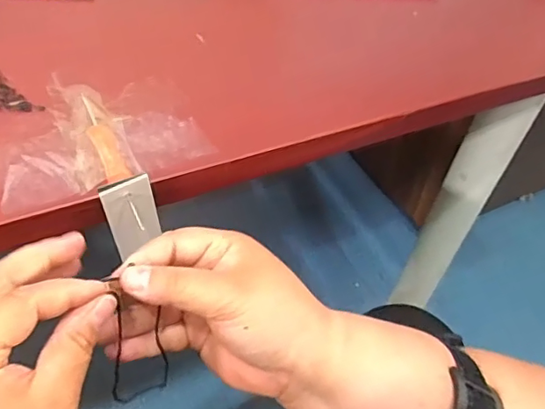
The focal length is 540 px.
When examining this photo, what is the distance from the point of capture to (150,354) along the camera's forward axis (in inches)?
12.30

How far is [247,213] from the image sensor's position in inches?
53.05

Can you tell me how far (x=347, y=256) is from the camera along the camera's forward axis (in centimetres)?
130.3

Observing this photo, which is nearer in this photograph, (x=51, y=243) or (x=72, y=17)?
(x=51, y=243)

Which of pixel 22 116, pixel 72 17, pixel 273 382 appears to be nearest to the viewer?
pixel 273 382

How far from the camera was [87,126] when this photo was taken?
382 mm

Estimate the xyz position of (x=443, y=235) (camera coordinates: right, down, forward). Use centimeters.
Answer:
(24.6, 4.4, 78.8)

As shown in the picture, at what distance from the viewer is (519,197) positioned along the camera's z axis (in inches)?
60.21

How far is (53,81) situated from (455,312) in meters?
1.107

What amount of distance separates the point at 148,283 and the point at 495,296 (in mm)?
1210

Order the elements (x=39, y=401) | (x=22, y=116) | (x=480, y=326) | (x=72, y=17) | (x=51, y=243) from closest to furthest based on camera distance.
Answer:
(x=39, y=401)
(x=51, y=243)
(x=22, y=116)
(x=72, y=17)
(x=480, y=326)

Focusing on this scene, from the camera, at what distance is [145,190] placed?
0.342 m

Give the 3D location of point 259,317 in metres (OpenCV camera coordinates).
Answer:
(-0.007, 0.059, 0.285)

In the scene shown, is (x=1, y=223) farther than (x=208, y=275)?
Yes

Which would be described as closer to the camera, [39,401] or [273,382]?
[39,401]

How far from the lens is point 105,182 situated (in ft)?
1.134

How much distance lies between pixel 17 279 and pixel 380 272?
42.48 inches

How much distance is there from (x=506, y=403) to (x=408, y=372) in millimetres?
65

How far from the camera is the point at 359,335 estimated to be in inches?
12.39

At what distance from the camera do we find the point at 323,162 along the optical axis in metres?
1.463

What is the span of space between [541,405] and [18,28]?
496 millimetres

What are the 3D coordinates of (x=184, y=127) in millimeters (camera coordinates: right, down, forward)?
(-65, -57, 395)

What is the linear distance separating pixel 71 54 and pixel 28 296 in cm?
27.8
